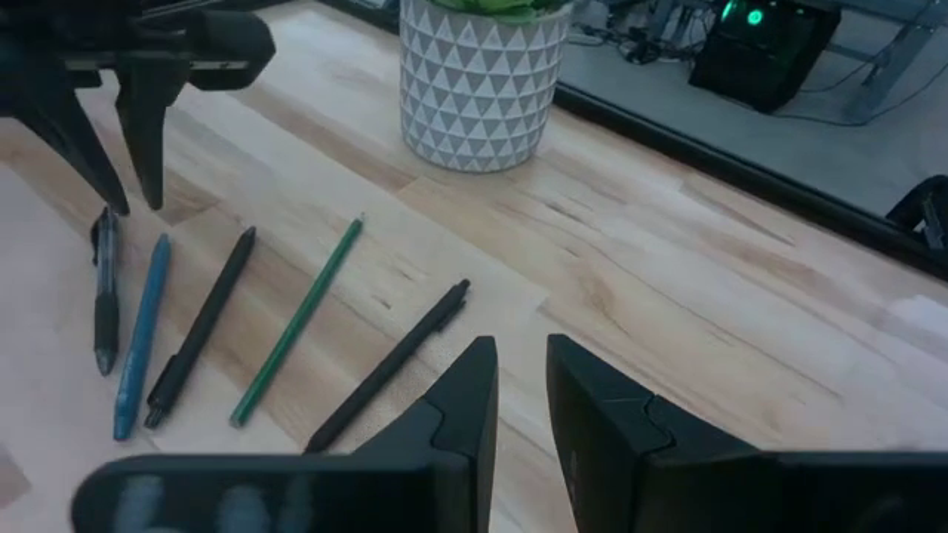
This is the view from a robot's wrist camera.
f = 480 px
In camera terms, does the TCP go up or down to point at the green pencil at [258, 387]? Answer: Down from the camera's view.
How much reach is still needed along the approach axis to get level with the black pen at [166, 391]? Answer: 11.3cm from the fingertips.
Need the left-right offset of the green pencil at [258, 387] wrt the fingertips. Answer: 12.8cm left.
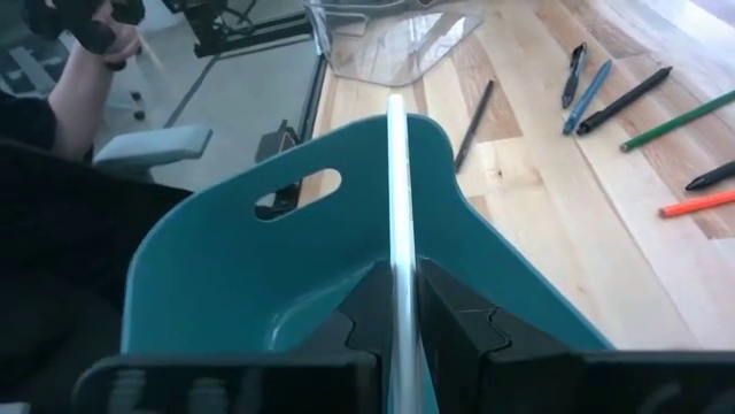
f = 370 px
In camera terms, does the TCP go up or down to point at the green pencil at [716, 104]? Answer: Up from the camera's view.
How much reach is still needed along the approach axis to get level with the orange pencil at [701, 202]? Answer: 16.4cm from the fingertips.
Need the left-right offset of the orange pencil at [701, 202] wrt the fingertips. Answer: 23.7cm right.
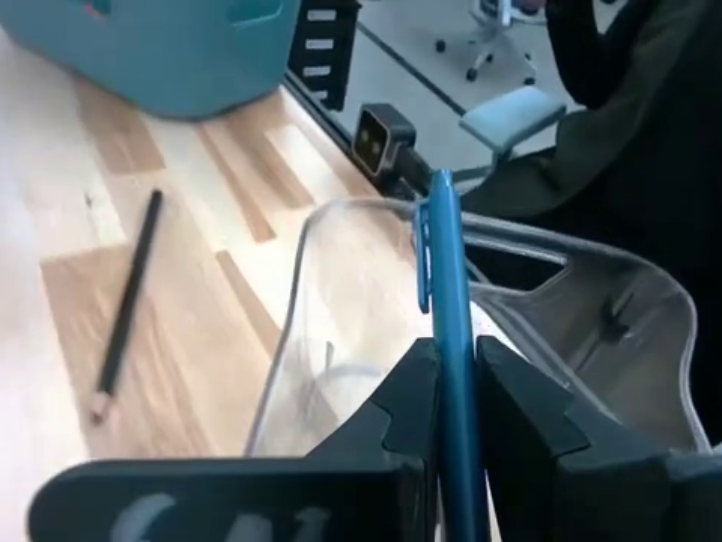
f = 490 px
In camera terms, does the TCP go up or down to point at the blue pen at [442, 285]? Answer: Up from the camera's view.
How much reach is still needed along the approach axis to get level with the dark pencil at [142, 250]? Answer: 19.1cm from the fingertips.
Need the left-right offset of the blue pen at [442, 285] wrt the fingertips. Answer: 0.3cm left.
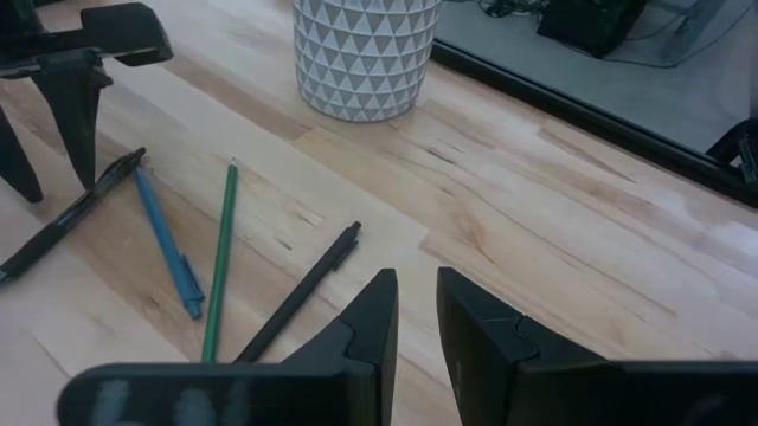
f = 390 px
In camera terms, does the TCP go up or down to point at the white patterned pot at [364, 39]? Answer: Up from the camera's view.
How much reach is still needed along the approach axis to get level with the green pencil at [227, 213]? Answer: 17.5cm from the fingertips.
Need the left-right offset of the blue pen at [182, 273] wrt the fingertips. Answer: 14.1cm left.
